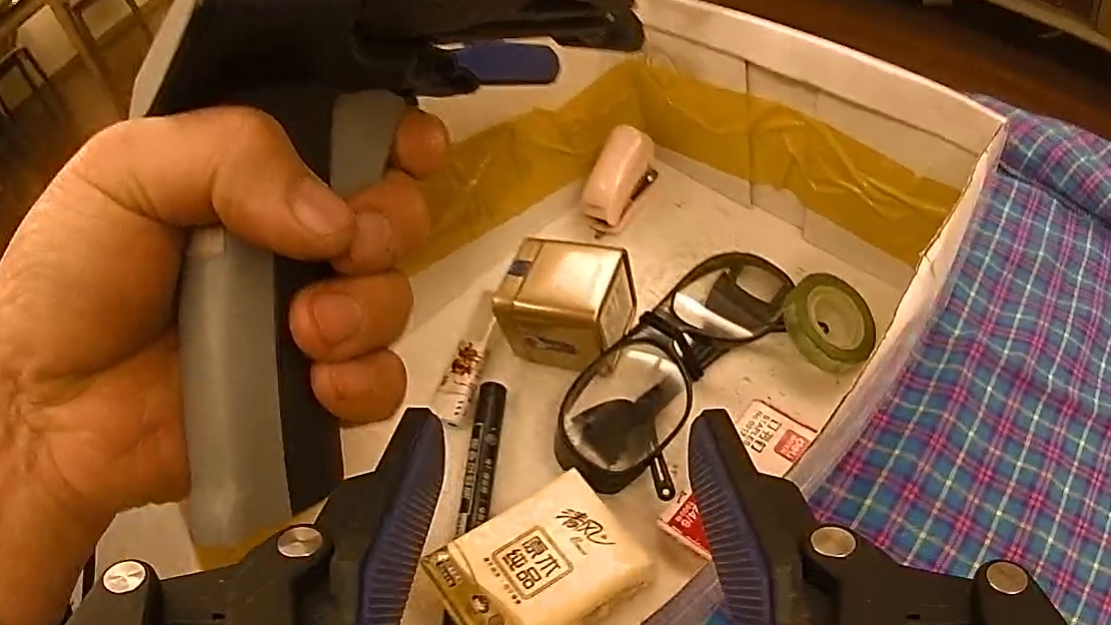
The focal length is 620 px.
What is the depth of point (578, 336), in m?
0.274
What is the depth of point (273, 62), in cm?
12.2
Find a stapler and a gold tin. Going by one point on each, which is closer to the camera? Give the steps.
Stapler: at (615, 187), depth ≈ 34.0 cm
Gold tin: at (567, 296), depth ≈ 27.3 cm
Depths: 27.3 < 34.0
Answer: gold tin
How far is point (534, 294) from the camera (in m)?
0.278
